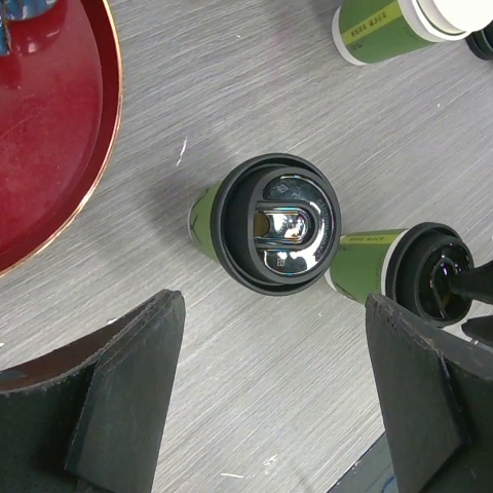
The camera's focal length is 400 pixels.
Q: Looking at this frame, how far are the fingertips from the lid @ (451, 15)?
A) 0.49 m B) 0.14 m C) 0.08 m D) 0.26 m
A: D) 0.26 m
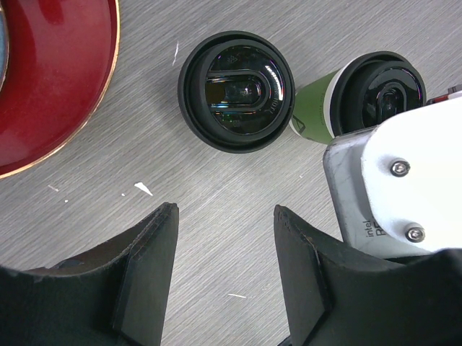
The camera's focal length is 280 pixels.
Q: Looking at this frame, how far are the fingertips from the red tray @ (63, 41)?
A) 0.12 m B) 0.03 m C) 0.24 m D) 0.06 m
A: C) 0.24 m
